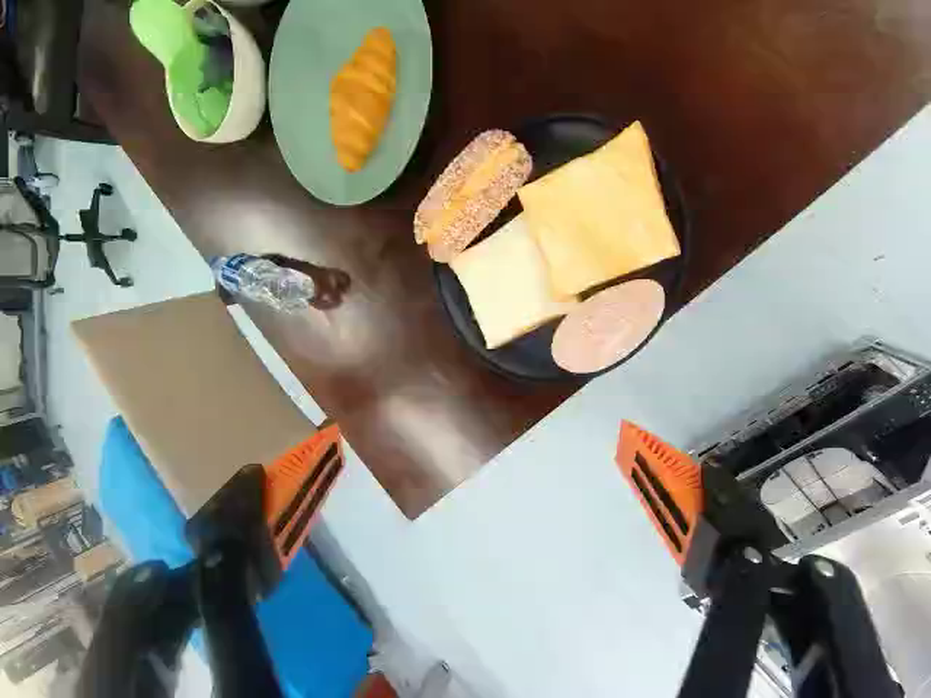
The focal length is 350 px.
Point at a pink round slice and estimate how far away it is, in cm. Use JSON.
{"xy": [610, 327], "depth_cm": 29.5}
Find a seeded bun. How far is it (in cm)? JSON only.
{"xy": [473, 194], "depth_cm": 31.6}
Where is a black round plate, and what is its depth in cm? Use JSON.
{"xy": [463, 311], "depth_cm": 40.6}
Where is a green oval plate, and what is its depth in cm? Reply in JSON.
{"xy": [298, 90], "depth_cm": 43.9}
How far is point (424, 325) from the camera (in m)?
0.45
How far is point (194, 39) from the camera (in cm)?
41.5
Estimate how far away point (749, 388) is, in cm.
95.8
